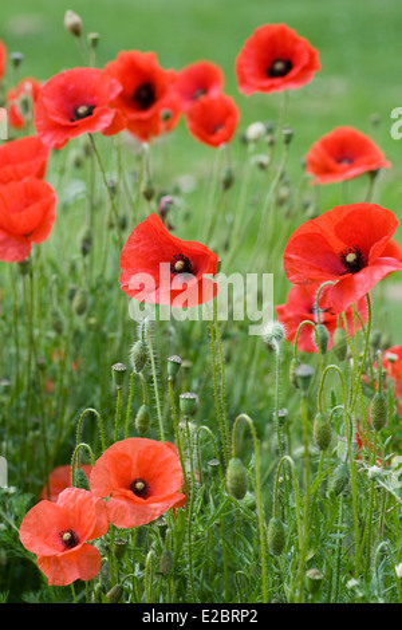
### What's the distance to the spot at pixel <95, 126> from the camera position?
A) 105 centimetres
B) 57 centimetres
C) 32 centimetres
A

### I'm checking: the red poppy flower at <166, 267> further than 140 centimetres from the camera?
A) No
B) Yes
A

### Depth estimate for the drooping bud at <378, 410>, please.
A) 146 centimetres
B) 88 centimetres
B

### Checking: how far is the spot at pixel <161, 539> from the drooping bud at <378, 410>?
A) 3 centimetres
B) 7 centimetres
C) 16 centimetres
C

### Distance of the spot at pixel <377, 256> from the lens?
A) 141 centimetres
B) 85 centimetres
B

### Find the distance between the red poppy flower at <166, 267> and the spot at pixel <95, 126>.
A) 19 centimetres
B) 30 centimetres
A

